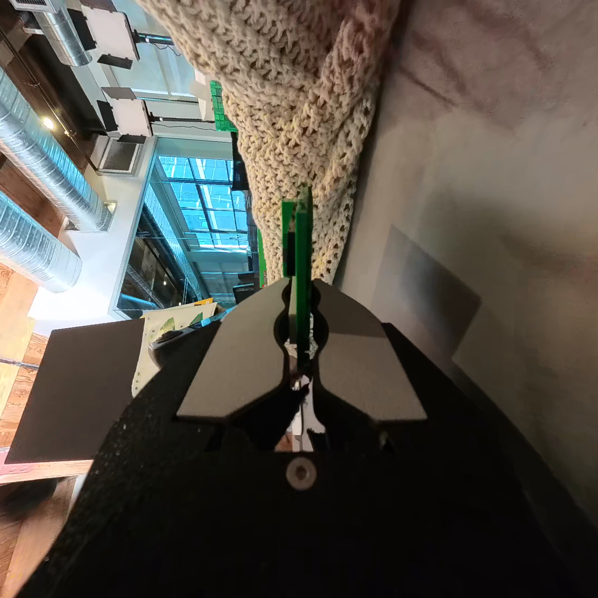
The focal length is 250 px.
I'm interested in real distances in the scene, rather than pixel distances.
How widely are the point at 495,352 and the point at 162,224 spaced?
570.6 cm

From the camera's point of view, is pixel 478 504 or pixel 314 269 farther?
pixel 314 269

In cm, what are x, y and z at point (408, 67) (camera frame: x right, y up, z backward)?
(5.0, 10.7, -11.6)

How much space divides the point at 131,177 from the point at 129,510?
4501 millimetres

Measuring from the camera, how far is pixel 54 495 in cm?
292.4

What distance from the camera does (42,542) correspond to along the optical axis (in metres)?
2.75

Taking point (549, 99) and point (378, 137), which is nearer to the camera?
point (549, 99)

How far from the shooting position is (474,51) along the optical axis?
3.13 inches

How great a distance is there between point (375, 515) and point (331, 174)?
17.7cm

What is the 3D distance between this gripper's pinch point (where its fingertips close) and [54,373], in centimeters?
73.2

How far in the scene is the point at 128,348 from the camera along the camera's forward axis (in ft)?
1.88

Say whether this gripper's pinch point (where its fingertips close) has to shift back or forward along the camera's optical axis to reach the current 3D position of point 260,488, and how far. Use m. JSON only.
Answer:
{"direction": "back", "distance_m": 0.097}

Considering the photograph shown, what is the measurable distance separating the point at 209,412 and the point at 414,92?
149 millimetres

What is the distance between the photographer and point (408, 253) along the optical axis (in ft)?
0.38

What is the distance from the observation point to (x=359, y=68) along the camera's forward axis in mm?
132

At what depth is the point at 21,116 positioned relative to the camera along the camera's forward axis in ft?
6.69

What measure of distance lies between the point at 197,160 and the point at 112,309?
10.851 ft

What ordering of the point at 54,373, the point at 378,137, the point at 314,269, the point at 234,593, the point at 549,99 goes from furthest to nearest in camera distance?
the point at 54,373 → the point at 314,269 → the point at 378,137 → the point at 549,99 → the point at 234,593

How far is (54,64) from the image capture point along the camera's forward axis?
3001 millimetres

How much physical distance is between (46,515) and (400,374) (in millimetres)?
4676

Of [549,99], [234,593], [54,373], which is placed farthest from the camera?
[54,373]

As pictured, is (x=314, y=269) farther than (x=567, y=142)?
Yes

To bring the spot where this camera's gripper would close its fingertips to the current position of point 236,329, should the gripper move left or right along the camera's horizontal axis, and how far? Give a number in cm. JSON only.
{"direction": "left", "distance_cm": 2.3}

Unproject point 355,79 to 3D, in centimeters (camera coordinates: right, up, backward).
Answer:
(3.1, 11.9, -13.5)

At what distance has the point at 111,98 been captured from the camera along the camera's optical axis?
167.3 centimetres

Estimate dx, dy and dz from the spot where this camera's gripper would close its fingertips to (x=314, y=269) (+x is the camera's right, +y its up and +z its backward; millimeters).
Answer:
(13, 16, -73)

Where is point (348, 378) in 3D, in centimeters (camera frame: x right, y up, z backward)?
(1.5, -2.3, -7.4)
